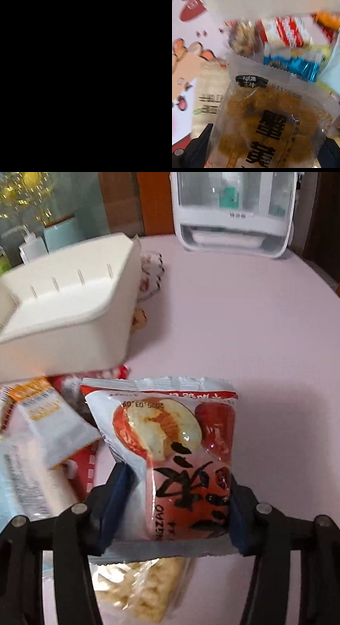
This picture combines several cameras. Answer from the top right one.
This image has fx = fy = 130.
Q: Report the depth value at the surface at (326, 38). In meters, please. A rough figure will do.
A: It's roughly 0.21 meters from the lens.
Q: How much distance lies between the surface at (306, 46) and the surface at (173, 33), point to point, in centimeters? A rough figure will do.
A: The distance is about 26 centimeters.
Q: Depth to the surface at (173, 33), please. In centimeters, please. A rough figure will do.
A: I'd say 23 centimeters.
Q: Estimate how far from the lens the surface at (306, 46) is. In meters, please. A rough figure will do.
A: It's 0.19 meters away.
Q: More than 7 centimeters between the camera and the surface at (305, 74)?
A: Yes
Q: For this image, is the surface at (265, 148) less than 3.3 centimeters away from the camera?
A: No
